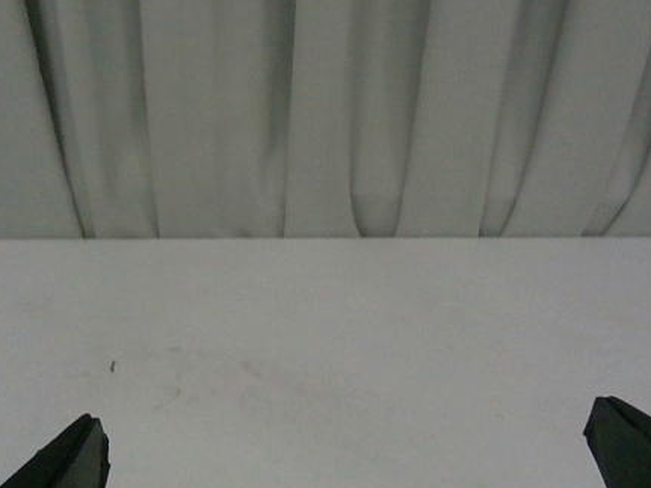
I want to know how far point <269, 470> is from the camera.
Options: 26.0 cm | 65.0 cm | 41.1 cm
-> 41.1 cm
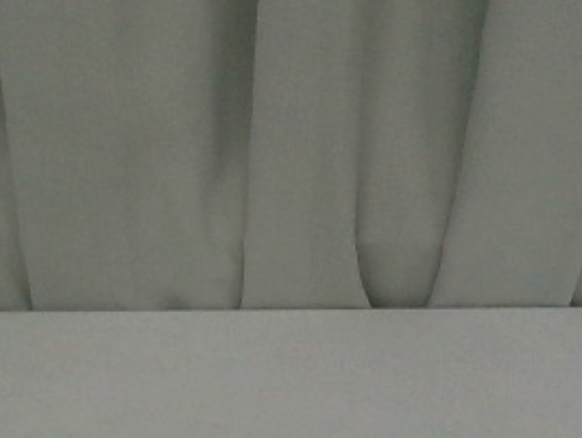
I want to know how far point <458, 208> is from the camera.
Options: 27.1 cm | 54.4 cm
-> 54.4 cm
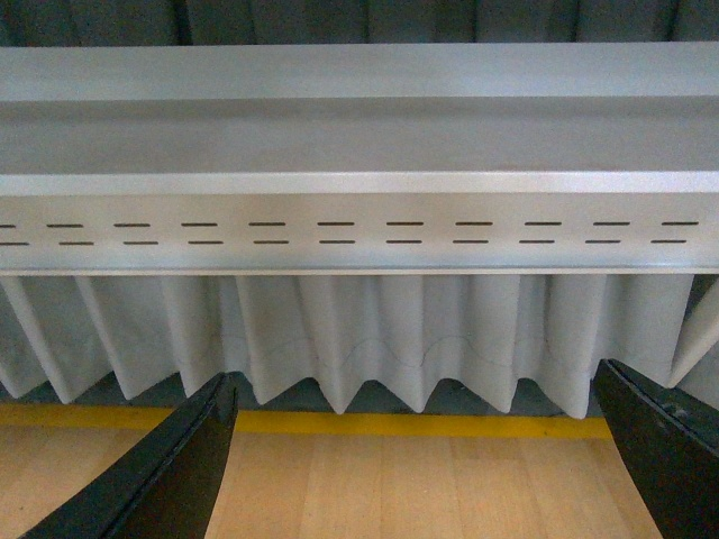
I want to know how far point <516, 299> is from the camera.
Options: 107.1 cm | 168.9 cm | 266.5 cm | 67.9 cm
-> 67.9 cm
